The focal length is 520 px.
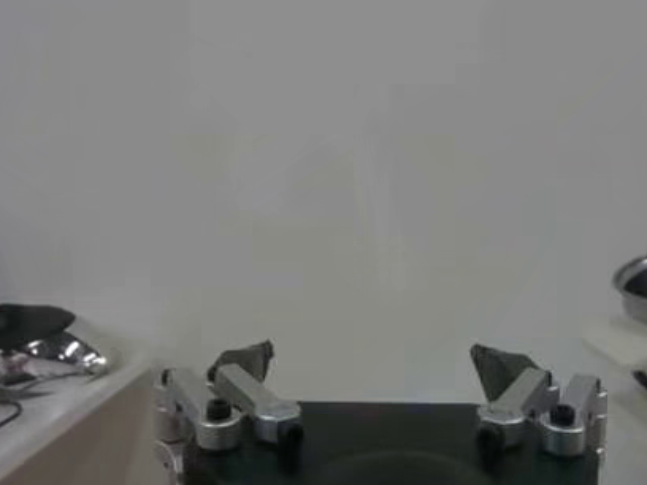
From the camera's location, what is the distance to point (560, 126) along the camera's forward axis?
25.16 inches

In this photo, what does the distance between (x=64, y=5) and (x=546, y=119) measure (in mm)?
649

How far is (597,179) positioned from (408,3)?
1.079ft

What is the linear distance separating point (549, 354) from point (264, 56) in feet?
1.760

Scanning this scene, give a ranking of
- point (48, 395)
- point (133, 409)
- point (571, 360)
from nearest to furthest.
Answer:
point (48, 395), point (571, 360), point (133, 409)

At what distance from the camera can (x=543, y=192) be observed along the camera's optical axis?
648mm

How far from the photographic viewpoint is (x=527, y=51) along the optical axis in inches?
25.05

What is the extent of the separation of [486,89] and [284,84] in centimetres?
25.9

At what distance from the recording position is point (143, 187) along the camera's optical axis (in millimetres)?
708

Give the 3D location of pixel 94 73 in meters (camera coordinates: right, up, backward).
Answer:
(-0.303, 0.224, -0.703)

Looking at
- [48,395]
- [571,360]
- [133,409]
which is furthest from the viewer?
[133,409]

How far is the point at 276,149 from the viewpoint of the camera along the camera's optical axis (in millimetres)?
683

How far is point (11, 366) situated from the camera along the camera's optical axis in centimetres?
66.3

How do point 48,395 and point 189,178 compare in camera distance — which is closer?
point 48,395

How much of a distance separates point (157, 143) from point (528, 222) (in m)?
0.496

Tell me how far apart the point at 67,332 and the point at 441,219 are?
1.620 feet

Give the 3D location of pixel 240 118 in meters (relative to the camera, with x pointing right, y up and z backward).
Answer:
(-0.108, 0.163, -0.685)

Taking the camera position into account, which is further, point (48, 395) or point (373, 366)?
point (373, 366)

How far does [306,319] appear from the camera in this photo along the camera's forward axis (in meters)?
0.697

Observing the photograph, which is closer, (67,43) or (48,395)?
(48,395)

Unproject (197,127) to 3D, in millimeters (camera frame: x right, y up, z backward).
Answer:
(-165, 151, -693)

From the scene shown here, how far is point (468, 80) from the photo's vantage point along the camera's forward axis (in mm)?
648

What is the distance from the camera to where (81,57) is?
2.306ft
